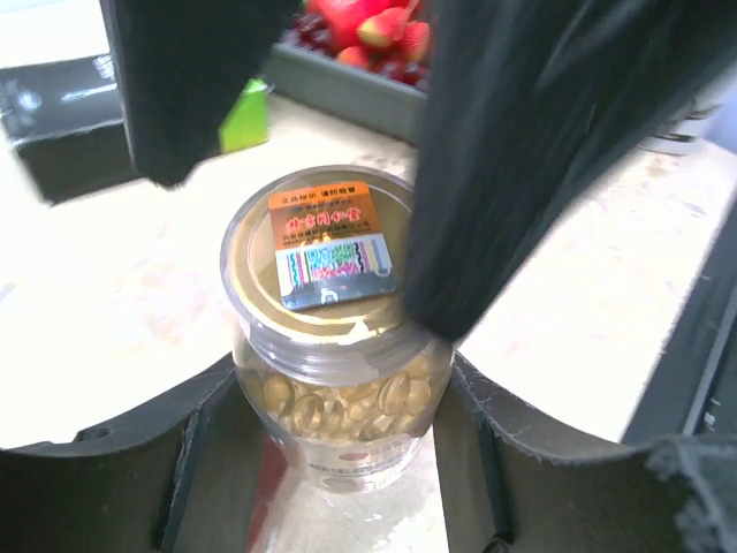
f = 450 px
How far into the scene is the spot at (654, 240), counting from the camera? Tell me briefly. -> I'd say 405 millimetres.
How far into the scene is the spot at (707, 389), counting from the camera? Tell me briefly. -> I'd say 317 millimetres.
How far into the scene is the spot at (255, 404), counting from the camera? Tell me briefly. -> I'd say 97 millimetres.
